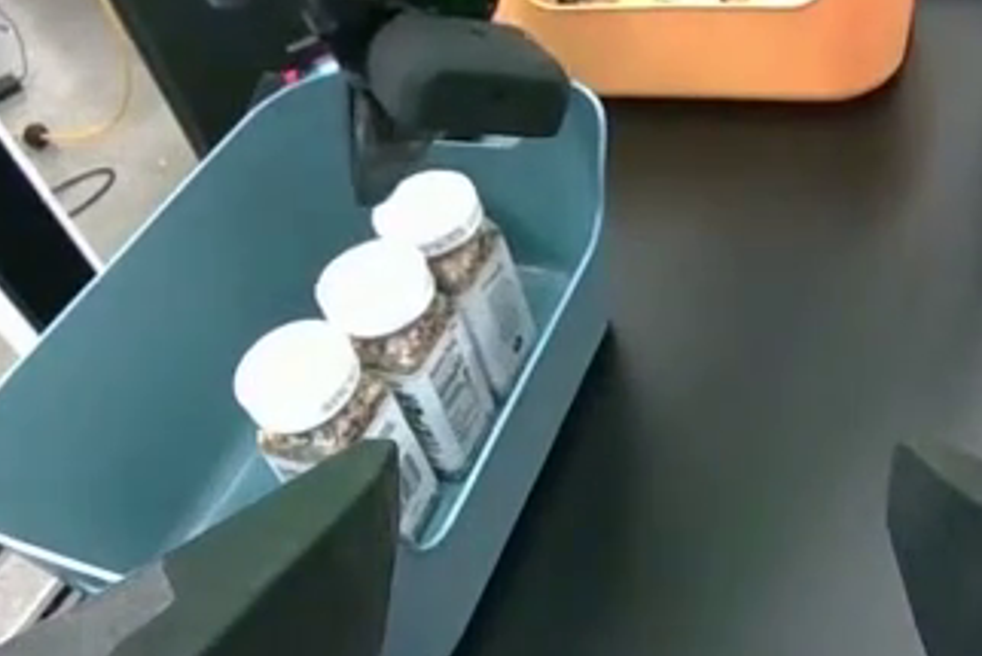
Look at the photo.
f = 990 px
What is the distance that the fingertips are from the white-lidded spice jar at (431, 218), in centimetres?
31.7
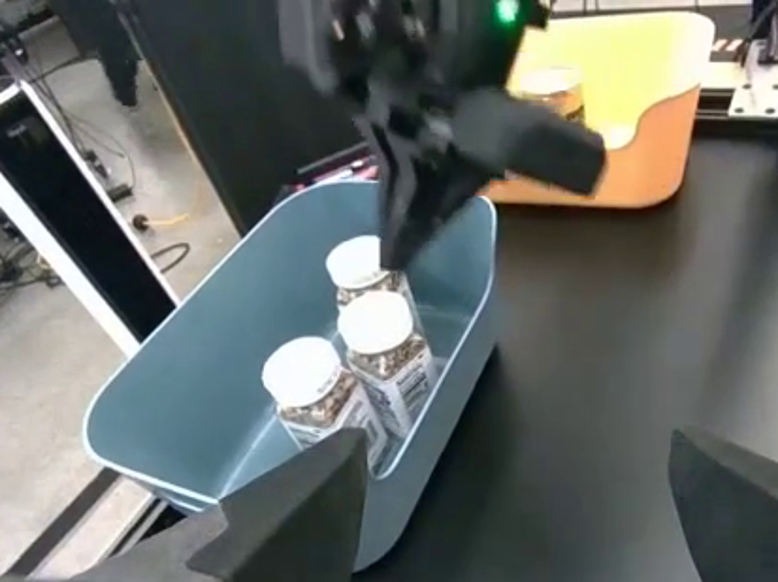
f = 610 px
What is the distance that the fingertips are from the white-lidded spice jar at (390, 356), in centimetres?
29.0
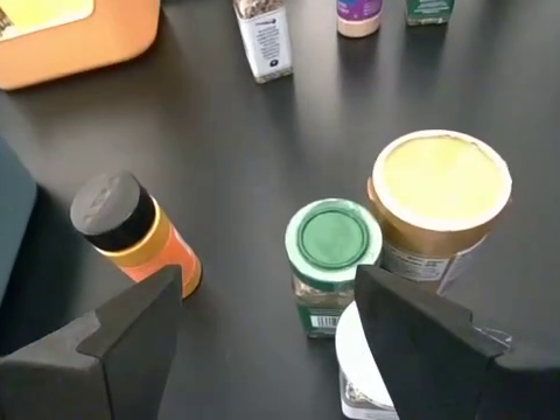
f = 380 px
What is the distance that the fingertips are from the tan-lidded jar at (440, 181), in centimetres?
11.3
